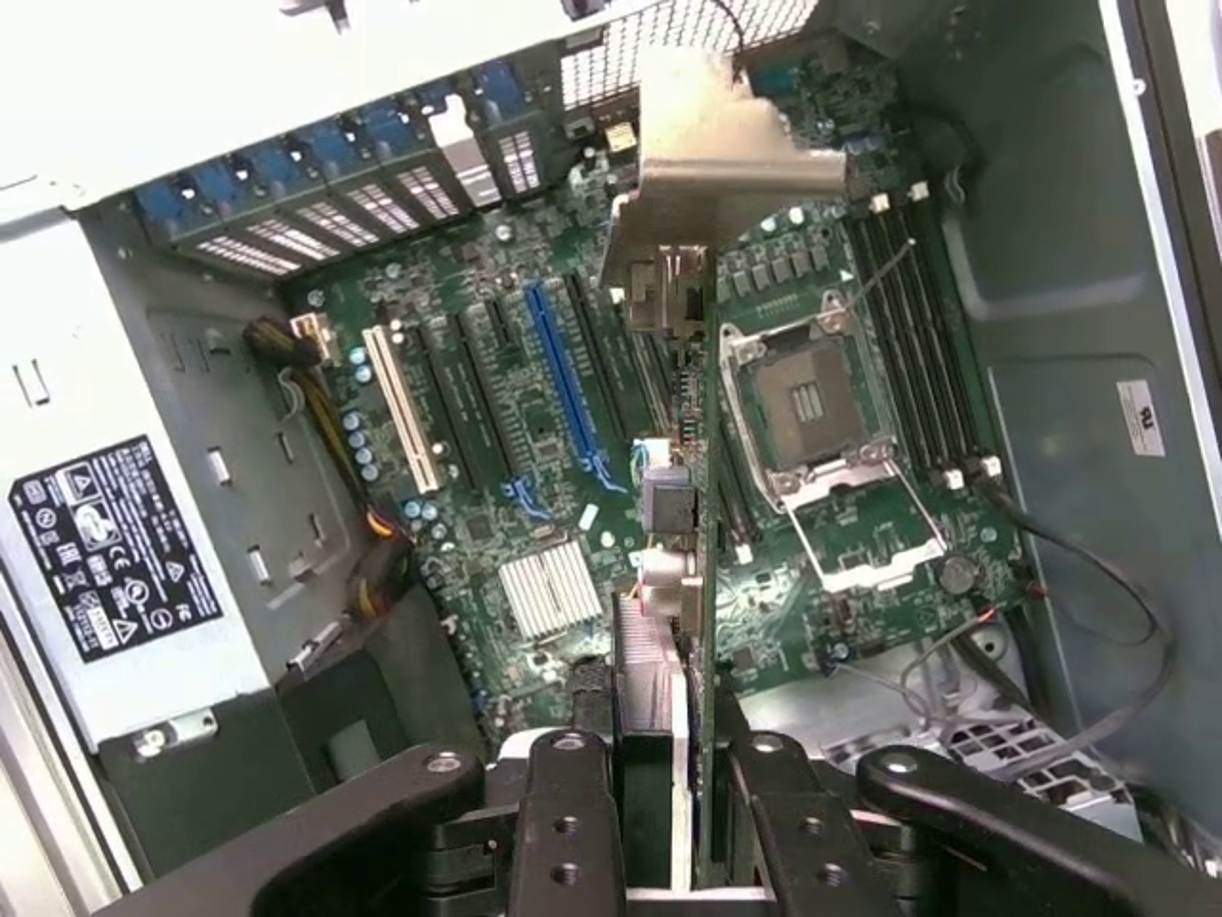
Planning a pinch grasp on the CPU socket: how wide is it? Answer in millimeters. It measures about 77 mm.
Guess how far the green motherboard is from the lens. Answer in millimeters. I'd estimate 381 mm.
